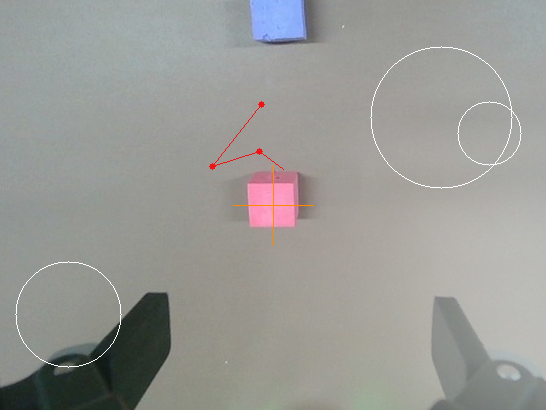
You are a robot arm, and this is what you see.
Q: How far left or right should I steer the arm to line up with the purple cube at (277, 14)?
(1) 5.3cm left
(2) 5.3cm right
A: (1)
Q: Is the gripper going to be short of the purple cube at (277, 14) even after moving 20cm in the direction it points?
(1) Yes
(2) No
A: (1)
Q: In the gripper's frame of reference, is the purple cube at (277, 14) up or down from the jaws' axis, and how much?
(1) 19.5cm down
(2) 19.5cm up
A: (2)
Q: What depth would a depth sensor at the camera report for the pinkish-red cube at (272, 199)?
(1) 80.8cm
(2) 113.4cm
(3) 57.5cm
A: (3)
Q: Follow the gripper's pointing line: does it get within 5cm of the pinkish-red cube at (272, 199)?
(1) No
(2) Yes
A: (1)
